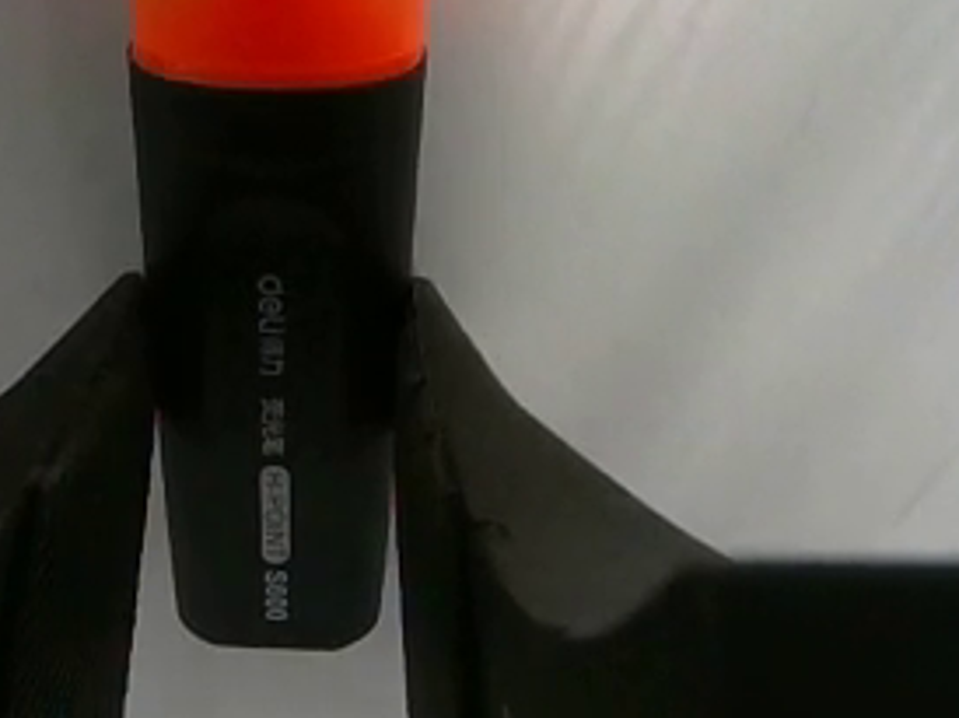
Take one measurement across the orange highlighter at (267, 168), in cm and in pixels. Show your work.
Real span ≈ 2.6 cm
Edge pixels: (138, 168), (414, 168)
Apparent span = 414 − 138 = 276 px
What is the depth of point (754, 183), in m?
0.143
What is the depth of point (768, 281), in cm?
14.8
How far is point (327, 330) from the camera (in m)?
0.132
